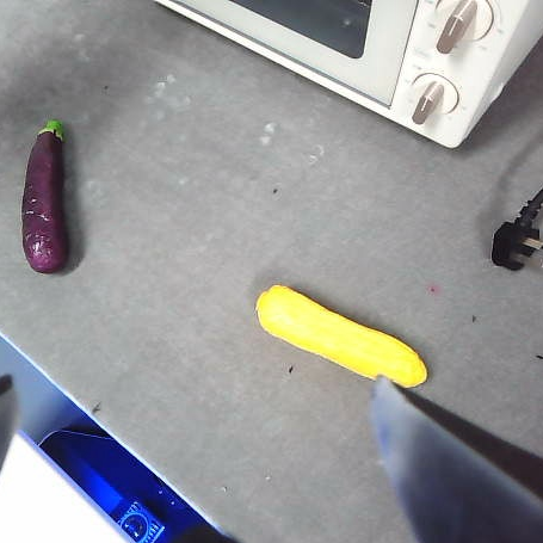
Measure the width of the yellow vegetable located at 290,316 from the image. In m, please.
Looks like 0.032 m.
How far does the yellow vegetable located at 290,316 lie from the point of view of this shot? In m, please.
I'd estimate 0.407 m.
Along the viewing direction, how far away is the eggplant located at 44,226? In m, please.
Estimated at 0.465 m.
